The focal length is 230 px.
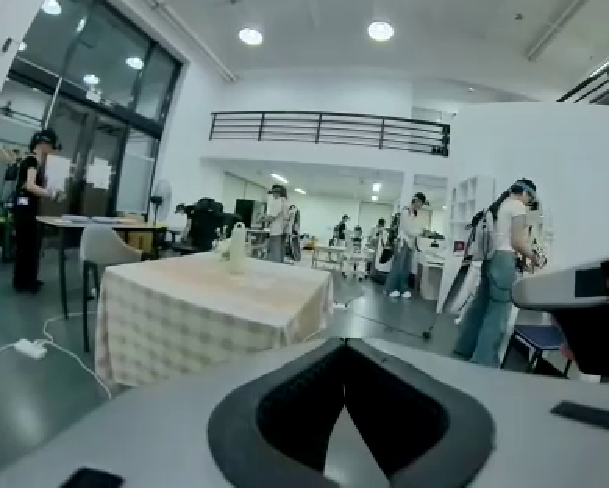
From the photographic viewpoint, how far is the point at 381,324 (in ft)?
7.949

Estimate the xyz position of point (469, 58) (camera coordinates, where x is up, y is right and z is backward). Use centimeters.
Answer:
(439.3, 377.7, -375.7)

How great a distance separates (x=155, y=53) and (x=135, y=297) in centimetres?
621.3

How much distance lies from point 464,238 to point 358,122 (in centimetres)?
360.4

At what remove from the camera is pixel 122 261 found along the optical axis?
5.029 ft

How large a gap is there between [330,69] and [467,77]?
3431 millimetres

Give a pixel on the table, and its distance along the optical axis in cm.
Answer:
(208, 308), 61.8 cm

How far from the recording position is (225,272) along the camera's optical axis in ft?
3.242

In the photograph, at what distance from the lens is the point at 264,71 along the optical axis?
18.076 ft

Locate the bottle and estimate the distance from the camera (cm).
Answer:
[235, 246], 98.8 cm

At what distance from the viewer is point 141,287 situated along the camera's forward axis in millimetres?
683

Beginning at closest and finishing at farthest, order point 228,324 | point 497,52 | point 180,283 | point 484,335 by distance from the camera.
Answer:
1. point 228,324
2. point 180,283
3. point 484,335
4. point 497,52

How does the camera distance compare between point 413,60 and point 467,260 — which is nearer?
point 467,260

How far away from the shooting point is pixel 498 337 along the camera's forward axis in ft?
4.776

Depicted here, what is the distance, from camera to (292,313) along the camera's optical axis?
0.665 m

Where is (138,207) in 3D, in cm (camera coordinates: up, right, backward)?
(75.4, -377.0, -486.4)

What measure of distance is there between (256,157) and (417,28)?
16.284 ft

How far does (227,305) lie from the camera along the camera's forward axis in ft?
2.150

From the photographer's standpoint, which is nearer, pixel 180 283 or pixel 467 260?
pixel 180 283
